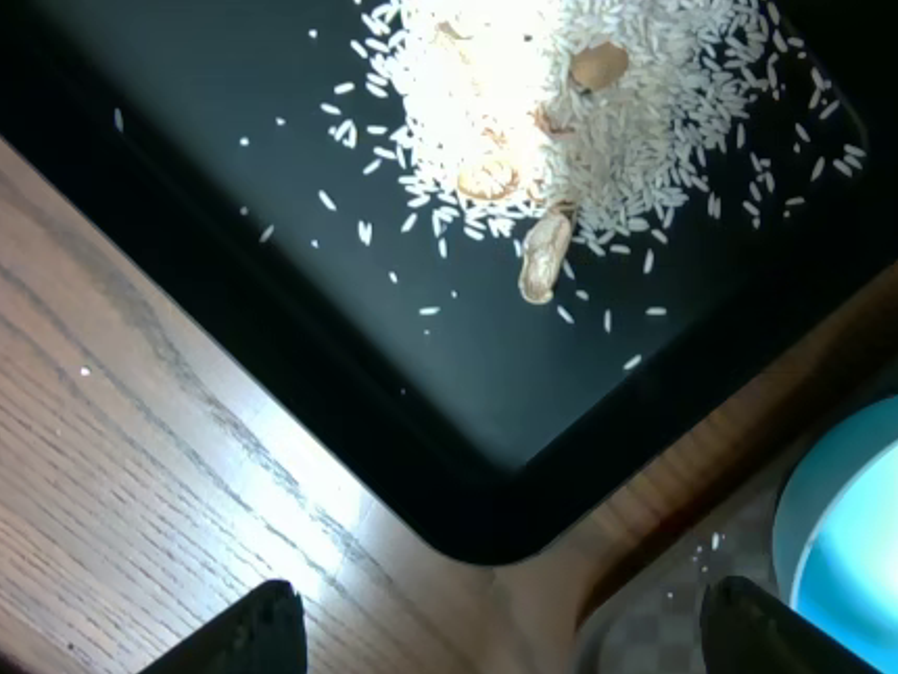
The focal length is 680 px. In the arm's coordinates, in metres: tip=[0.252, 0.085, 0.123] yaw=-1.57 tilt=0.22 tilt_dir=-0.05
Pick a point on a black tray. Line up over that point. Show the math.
Black tray: pixel (489, 422)
Where the gripper would land: (490, 385)
Gap right in the picture ≈ -0.001 m
Gap up in the picture ≈ -0.013 m
Picture right, in the arm's axes = (cos(yaw), sin(yaw)) = (cos(-1.57), sin(-1.57)) = (0.001, -1.000)
Picture up, in the arm's axes = (-sin(yaw), cos(yaw)) = (1.000, 0.001)
Move = gap right * picture right + gap up * picture up = -0.001 * (0.001, -1.000) + (-0.013) * (1.000, 0.001) = (-0.013, 0.001) m
Goal = tip + move = (0.252, 0.085) + (-0.013, 0.001) = (0.239, 0.086) m
Distance to move = sqrt((-0.013)^2 + 0.001^2) = 0.013 m
Lined up to begin with (within 0.02 m)? 0.013 < 0.02, so yes
